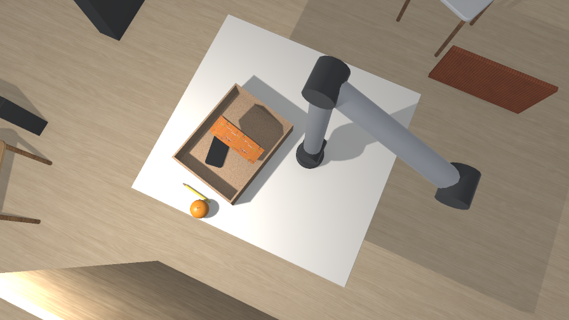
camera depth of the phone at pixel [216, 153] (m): 1.6
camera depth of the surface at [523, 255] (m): 2.4
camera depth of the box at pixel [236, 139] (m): 1.4
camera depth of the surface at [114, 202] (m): 2.4
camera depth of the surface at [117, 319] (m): 1.1
